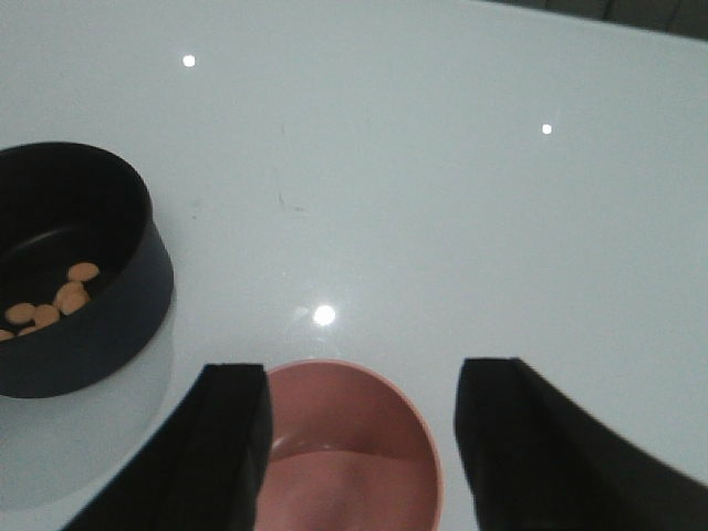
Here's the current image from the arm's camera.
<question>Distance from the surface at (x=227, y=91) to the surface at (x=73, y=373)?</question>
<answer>I get 14.0 inches.</answer>
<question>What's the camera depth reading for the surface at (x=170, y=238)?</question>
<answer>It's roughly 18.5 inches from the lens.</answer>
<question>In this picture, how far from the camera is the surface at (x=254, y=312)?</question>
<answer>Looks like 16.7 inches.</answer>
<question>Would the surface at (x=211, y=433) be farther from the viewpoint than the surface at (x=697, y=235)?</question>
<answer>No</answer>
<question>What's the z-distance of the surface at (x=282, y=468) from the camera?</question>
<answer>Maybe 13.3 inches.</answer>
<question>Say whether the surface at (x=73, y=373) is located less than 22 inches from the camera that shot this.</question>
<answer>Yes</answer>
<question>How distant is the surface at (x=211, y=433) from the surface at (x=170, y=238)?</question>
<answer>Just about 15.9 inches.</answer>
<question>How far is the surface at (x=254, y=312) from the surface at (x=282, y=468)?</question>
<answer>Somewhere around 5.0 inches.</answer>
